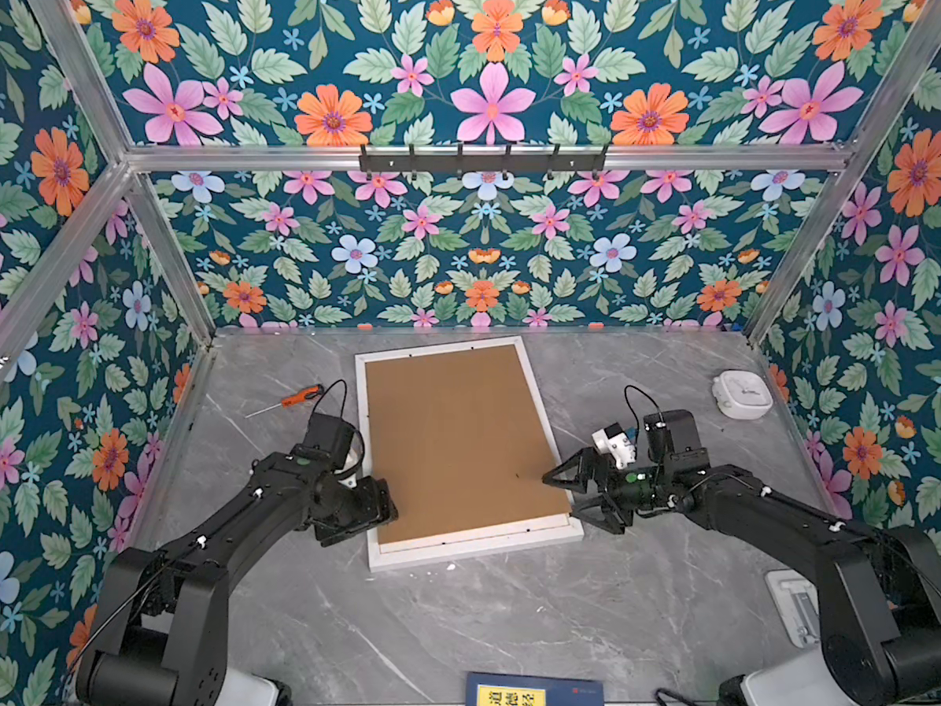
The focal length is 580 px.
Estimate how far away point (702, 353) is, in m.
1.187
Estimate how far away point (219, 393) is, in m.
1.122
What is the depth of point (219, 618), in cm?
45.6
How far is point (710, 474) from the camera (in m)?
0.689
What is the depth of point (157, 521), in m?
0.972
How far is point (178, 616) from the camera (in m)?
0.437
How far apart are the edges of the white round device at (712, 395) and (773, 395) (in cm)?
11.7
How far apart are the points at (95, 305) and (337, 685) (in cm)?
68.5
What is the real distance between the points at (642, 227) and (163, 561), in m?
0.952
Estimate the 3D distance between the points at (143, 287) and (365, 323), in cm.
42.7
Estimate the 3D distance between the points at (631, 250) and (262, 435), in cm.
78.3
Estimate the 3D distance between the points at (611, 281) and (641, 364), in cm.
17.8
